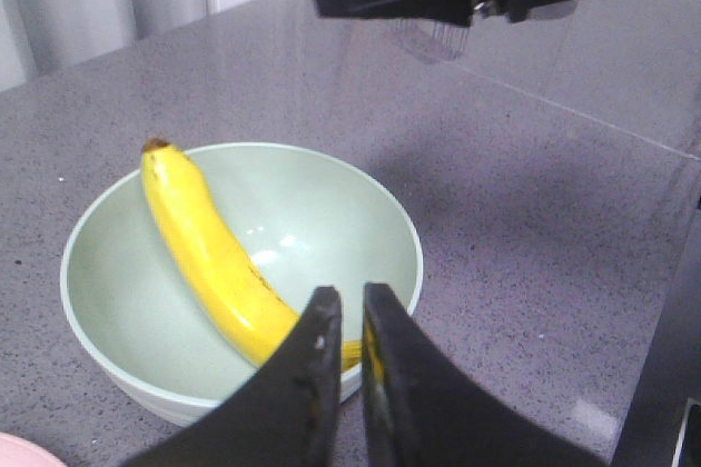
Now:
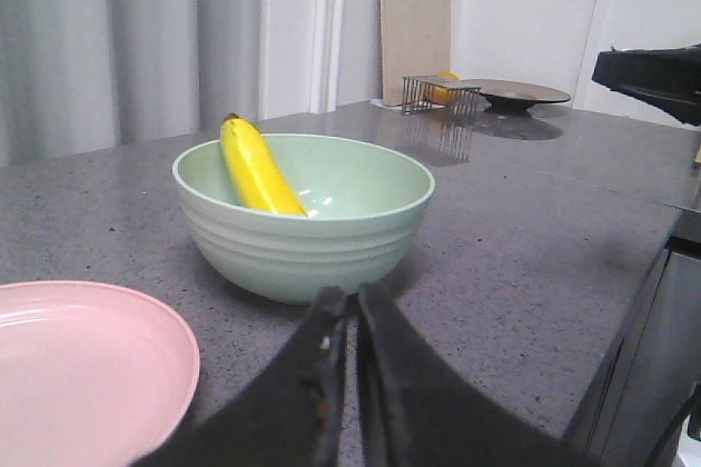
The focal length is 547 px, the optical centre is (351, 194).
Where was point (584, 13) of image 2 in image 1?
out of view
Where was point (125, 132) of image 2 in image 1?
[37, 56]
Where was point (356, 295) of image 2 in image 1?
on the gripper
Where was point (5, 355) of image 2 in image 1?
out of view
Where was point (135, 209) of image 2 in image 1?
[49, 215]
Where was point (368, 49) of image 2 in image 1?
out of view
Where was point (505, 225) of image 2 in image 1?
[505, 209]
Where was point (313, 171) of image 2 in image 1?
[270, 186]
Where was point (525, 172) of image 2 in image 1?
[532, 103]
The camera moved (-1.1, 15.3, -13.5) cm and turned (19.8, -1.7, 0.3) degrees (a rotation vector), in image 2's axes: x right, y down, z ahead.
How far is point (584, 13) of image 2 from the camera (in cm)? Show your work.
In image 1: out of view, so can't triangulate
Depth ≈ 124.0 cm
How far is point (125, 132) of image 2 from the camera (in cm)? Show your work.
In image 1: (37, 56)
Lens distortion: small
Without the rotation = (37, 56) rotated by (-19.8, 1.7, -0.3) degrees = (66, 250)
Disparity in y = 250 - 132 = 118 px
Pixels from centre = 250 - 194 = 56 px
Depth = (focal length · move down - pixels from centre · move ahead) / disparity = (547 · 15.3 - 56 · (-13.5)) / 118 = (8369.1 - (-756)) / 118 = 9125.1 / 118 = 77.3 cm
